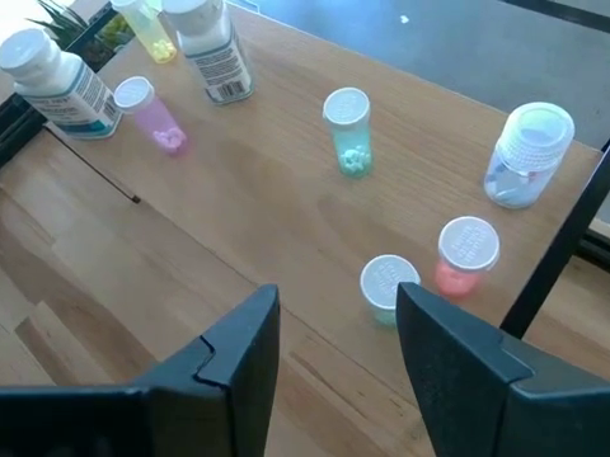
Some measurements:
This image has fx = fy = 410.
Input: Along the viewing direction, how far away is the light-wood shelf seen at (273, 191)? [mm] A rough figure will do.
Output: 294
Input: Which object, the spot at (561, 373) or the spot at (447, 60), has more distance to the camera?
Output: spot at (447, 60)
Input: please estimate depth for the spot at (435, 133)
[mm] A rough figure will do.
Output: 287
Input: What is the distance between the camera and the spot at (478, 104)? [mm] A rough figure will do.
Output: 289
